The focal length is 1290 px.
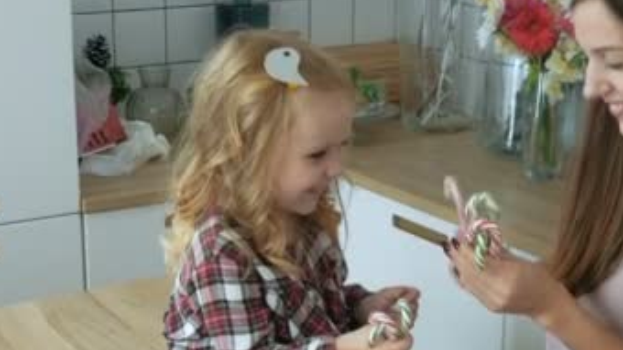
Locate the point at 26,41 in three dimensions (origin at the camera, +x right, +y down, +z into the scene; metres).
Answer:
(-0.58, -0.27, 2.67)

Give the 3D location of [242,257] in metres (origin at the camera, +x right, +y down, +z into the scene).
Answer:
(-0.08, 0.09, 1.44)

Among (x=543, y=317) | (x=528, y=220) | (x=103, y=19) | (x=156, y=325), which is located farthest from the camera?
(x=103, y=19)

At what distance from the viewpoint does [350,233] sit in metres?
2.90

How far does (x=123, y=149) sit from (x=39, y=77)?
0.31 metres

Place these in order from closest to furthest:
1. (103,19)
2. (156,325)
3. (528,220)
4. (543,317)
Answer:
(543,317), (156,325), (528,220), (103,19)

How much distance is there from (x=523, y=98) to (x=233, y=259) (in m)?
1.48

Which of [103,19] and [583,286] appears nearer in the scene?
[583,286]

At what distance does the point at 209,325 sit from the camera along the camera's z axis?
141 centimetres

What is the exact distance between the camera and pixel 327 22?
11.3 feet

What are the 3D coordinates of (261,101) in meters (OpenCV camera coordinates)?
(-0.06, -0.08, 1.48)

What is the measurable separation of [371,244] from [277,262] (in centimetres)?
139

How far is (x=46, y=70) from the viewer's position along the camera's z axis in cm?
271

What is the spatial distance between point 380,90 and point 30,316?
1602 mm

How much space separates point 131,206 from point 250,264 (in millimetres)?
1461

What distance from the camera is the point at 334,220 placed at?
1.62 m

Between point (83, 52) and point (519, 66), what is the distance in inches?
41.3

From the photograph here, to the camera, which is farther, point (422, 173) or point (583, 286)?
point (422, 173)

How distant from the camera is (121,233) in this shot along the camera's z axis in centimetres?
289

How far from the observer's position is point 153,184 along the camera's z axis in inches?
113

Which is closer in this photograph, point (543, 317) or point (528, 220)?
point (543, 317)

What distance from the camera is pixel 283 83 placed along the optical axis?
4.88ft

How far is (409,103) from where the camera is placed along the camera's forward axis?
323 cm
